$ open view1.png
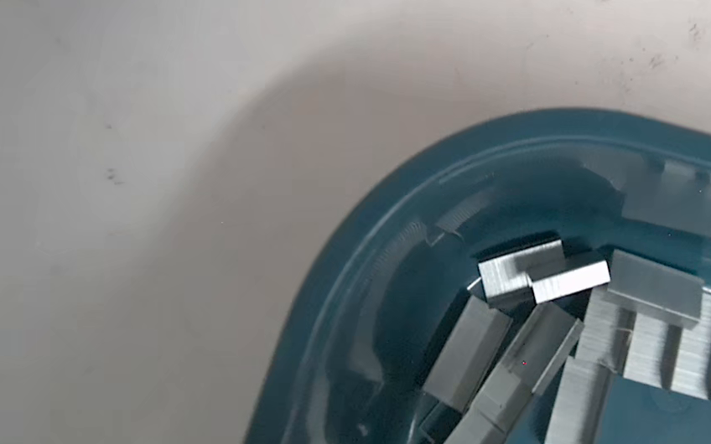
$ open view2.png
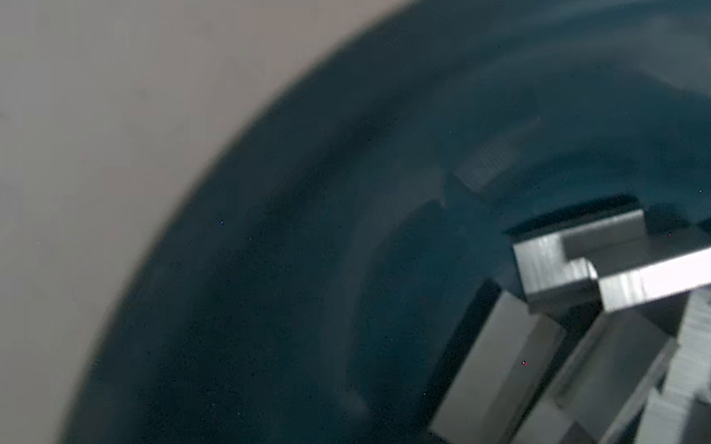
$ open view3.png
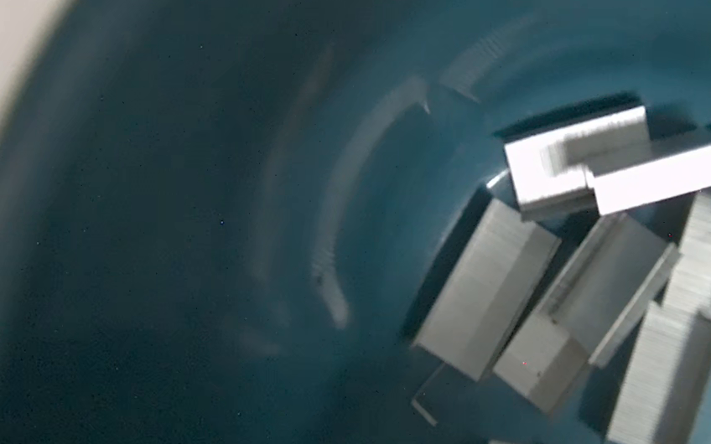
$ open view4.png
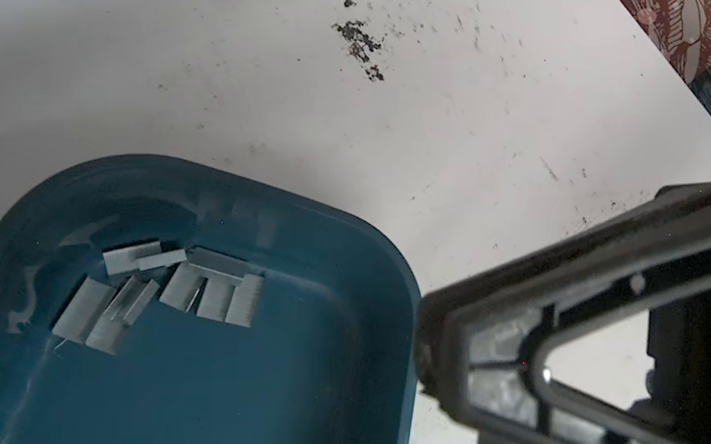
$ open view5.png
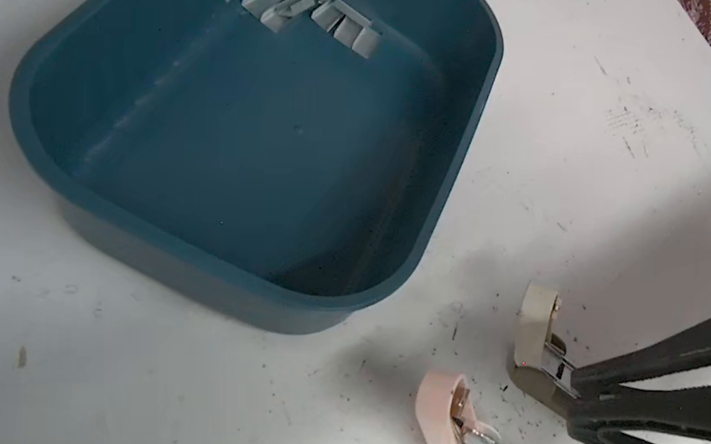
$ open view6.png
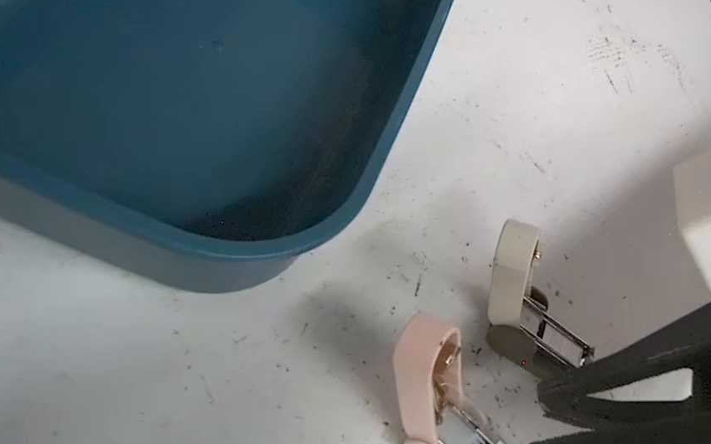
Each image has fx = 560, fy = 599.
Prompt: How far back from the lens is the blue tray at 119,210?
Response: 0.188 meters from the camera.

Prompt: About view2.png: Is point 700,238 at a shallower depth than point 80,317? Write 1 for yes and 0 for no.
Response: 1

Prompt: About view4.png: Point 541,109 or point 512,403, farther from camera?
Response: The more distant is point 541,109.

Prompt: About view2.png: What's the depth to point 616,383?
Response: Somewhere near 0.089 meters.

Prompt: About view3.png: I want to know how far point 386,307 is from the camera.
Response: 0.092 meters, roughly.

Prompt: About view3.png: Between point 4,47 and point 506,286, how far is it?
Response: They're about 0.104 meters apart.

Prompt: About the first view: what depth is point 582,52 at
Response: I'd estimate 0.155 meters.

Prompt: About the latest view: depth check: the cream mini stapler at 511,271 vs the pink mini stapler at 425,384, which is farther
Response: The cream mini stapler is further away.

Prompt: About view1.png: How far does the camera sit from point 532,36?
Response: Around 0.159 meters.

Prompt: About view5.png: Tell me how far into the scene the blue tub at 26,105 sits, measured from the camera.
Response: I'd estimate 0.246 meters.

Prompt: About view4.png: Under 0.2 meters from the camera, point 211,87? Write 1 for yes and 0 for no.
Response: 0

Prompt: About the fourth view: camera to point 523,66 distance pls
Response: Roughly 0.449 meters.

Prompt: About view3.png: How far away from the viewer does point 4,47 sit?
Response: Maybe 0.131 meters.

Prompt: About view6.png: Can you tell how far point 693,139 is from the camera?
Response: Somewhere near 0.419 meters.

